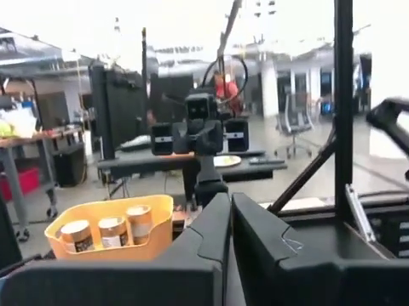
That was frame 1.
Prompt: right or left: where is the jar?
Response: left

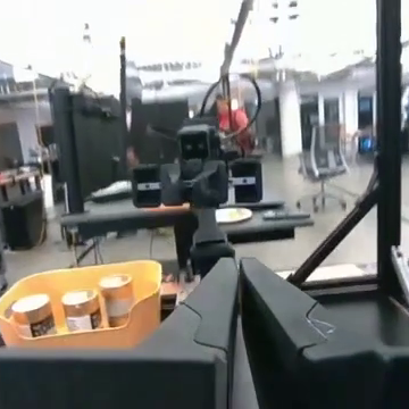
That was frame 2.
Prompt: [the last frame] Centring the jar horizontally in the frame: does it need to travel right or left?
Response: right

